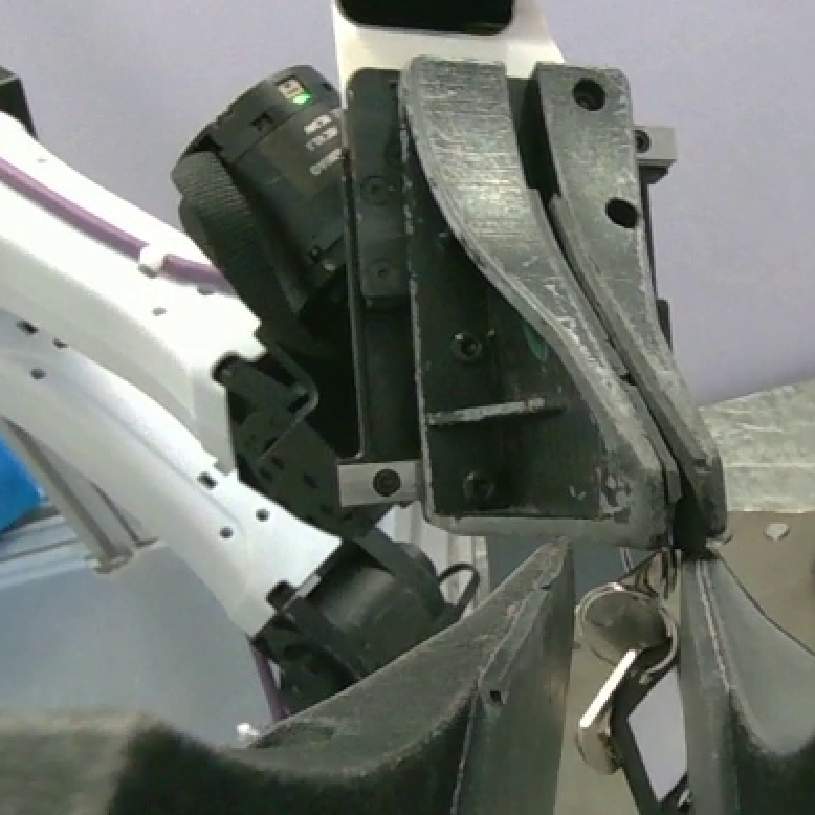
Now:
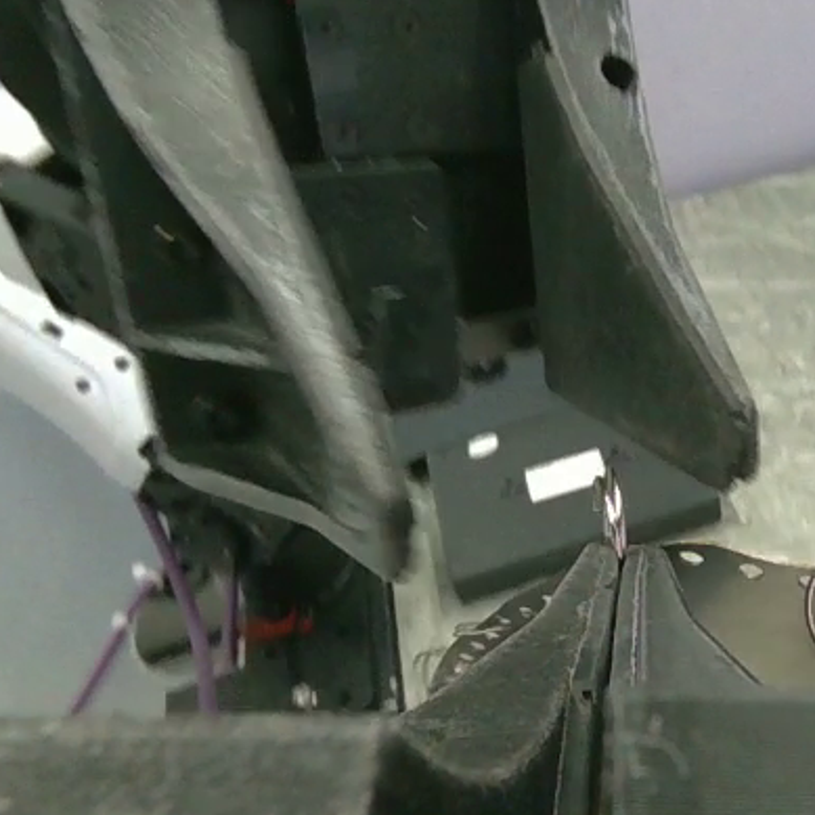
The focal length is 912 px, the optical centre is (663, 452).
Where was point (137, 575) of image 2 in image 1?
[241, 733]
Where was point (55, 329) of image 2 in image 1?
[210, 481]
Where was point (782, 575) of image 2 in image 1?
out of view
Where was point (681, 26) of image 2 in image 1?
[772, 232]
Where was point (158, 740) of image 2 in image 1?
on the gripper
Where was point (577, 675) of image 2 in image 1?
on the gripper
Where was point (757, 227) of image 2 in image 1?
out of view
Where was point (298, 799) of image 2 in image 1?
on the gripper
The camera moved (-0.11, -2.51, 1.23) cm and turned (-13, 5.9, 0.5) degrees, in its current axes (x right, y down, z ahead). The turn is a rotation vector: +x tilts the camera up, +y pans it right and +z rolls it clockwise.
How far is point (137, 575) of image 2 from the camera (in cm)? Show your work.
In image 1: (241, 733)
Lens distortion: small
Without the rotation = (241, 733) rotated by (13, -5.9, -0.5) degrees = (144, 531)
Parallax in y = 531 - 575 = -44 px
Pixels from centre = 531 - 452 = 79 px
Depth = (focal length * move down - pixels from centre * move ahead) / parallax = (912 * (-2.51) - 79 * 1.23) / (-44) = (-2289.12 - 97.17) / (-44) = -2386.29 / (-44) = 54.2 cm
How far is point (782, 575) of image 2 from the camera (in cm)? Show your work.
In image 1: out of view, so can't triangulate
Estimated depth: about 51.1 cm
